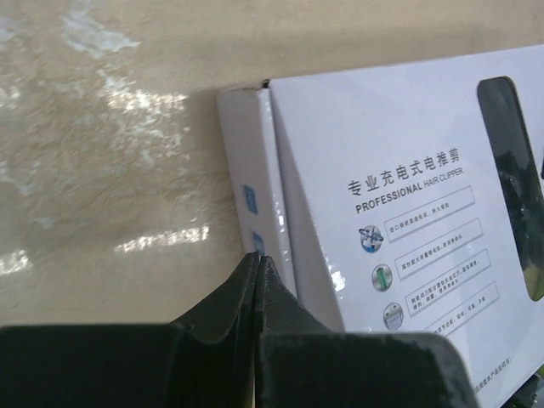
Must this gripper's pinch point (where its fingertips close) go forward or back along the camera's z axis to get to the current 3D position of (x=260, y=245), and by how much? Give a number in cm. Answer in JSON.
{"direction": "forward", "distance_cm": 4.5}

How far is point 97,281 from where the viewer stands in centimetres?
18.5

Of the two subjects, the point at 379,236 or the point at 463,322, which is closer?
the point at 379,236

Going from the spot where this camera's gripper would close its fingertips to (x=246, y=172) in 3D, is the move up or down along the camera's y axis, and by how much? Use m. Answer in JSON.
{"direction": "up", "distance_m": 0.043}

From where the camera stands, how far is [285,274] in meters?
0.174

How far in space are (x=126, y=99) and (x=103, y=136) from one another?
23 millimetres

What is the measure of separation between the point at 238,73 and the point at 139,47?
0.183 ft

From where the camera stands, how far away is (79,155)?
0.167m

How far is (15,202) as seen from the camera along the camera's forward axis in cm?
15.8

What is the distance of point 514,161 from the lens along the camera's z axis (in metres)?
0.220

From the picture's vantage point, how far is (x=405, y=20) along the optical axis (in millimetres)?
253

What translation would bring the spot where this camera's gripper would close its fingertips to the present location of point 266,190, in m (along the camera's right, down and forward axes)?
(0.003, -0.032, 0.014)

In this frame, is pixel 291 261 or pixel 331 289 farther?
pixel 291 261

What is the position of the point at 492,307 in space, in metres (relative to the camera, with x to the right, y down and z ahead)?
(0.129, 0.060, 0.197)

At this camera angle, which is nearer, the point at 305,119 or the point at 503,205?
the point at 305,119

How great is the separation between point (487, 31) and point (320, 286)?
30.5 cm

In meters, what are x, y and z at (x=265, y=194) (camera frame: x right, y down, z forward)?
(-0.006, -0.006, 0.164)

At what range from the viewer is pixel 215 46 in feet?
0.617

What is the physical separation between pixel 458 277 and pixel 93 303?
0.682 feet

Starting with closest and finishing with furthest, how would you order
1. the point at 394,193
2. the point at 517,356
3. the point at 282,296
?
the point at 282,296
the point at 394,193
the point at 517,356

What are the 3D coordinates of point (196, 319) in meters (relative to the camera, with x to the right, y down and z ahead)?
(-0.019, 0.027, 0.079)

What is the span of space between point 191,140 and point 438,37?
22.7 centimetres

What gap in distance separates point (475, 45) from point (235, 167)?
0.265 meters

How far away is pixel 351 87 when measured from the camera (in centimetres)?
16.6

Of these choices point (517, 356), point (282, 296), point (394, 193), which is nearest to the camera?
point (282, 296)

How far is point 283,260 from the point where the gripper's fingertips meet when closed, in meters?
0.026

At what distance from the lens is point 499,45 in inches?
12.58
